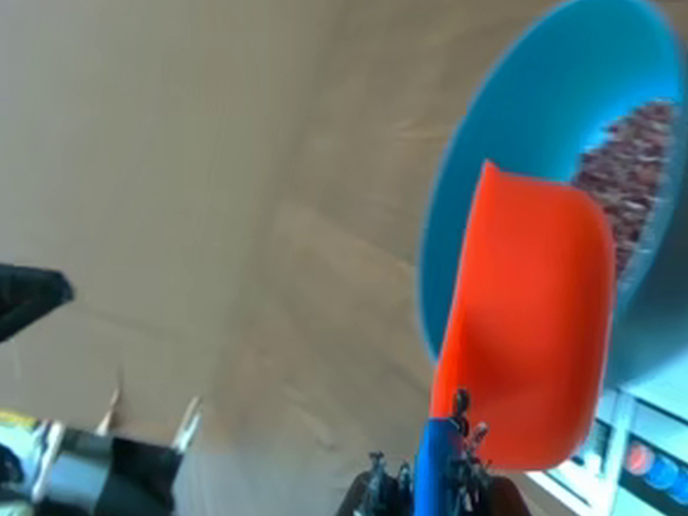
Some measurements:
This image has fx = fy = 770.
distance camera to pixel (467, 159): 37 centimetres.
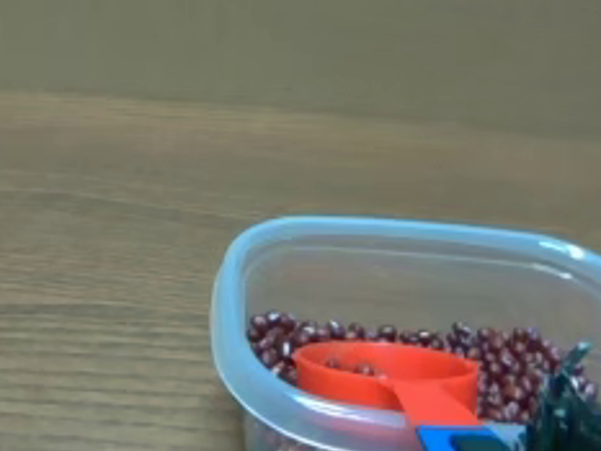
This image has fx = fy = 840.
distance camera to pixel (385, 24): 60 centimetres.
